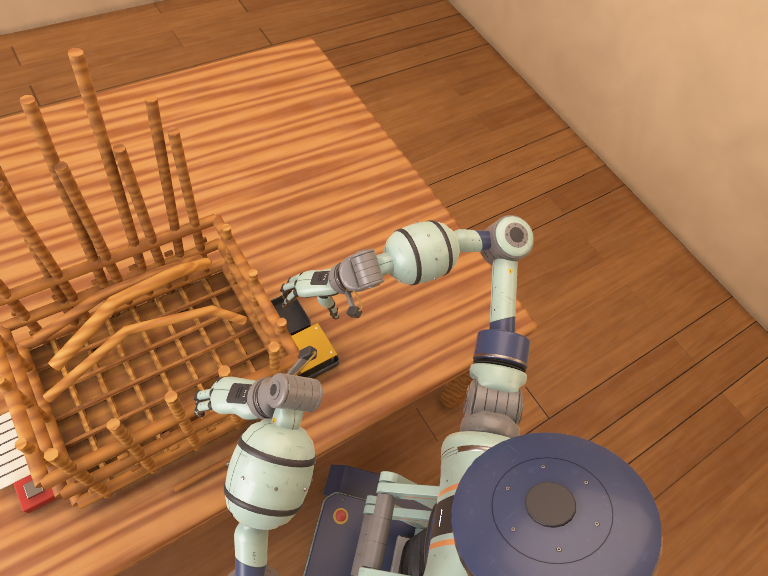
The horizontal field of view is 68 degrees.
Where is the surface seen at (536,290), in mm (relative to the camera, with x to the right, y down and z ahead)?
(685, 11, 2546)

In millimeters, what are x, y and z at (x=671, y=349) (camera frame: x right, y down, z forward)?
(1266, 271, 2495)

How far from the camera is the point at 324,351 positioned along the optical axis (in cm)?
141.1

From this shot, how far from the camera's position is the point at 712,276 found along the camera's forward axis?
2739 millimetres

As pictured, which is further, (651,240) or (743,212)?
(651,240)

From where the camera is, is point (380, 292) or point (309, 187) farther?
point (309, 187)

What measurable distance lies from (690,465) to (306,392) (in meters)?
2.013

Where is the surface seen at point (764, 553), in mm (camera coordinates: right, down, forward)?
(1414, 986, 2105)

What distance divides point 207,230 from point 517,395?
99.0 cm

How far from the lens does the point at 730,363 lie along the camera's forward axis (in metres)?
2.504

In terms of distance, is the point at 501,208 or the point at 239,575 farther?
the point at 501,208

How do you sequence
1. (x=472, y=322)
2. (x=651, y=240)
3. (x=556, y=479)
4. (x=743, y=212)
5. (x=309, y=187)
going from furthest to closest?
1. (x=651, y=240)
2. (x=743, y=212)
3. (x=309, y=187)
4. (x=472, y=322)
5. (x=556, y=479)

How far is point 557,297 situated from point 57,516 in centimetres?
204.1

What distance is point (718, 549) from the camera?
6.849 feet

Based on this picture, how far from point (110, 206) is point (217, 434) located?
2.487 ft

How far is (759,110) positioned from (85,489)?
2.621 meters

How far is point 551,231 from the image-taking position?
2732 mm

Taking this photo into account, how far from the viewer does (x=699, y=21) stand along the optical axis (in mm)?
2318

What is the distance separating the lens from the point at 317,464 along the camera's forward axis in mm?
2029

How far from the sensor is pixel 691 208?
2.694 meters

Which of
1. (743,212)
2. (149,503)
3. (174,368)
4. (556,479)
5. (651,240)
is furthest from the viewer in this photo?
(651,240)

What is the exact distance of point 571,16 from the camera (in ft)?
9.278

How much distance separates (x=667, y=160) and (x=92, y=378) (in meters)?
2.586
